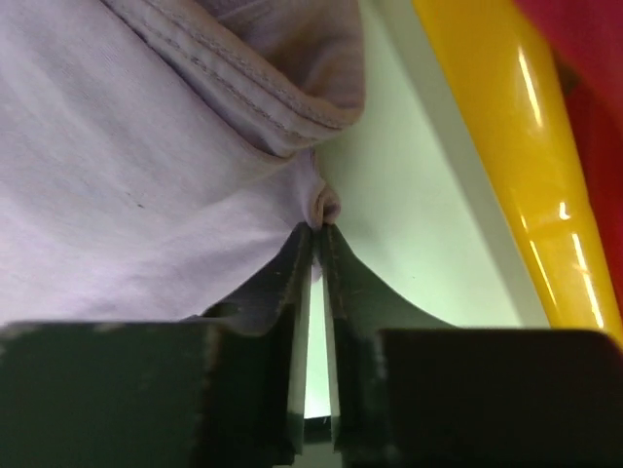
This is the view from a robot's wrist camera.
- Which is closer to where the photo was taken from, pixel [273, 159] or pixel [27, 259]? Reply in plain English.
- Pixel [273, 159], by the look of it.
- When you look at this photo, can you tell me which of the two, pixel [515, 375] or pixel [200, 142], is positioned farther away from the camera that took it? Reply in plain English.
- It's pixel [200, 142].
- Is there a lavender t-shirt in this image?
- Yes.
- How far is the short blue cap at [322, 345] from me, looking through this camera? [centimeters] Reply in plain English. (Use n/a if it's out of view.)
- n/a
